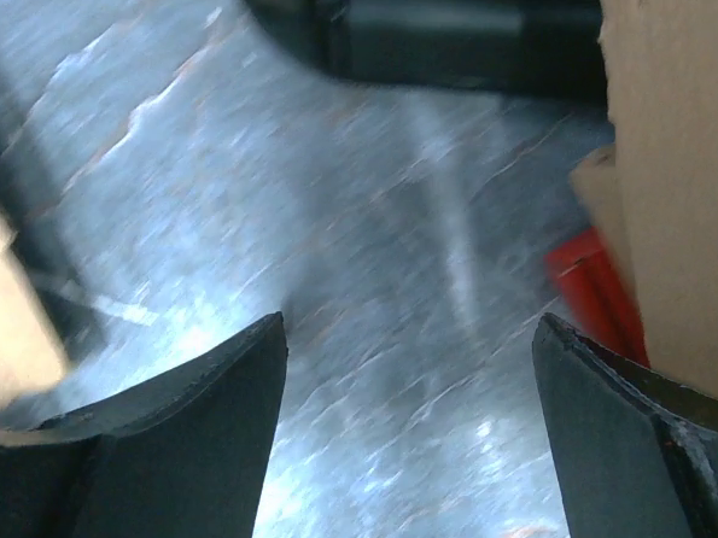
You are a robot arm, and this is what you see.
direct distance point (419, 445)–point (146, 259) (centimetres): 9.8
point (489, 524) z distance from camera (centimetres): 16.5
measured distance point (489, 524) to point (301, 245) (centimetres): 10.8
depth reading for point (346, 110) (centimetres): 14.8
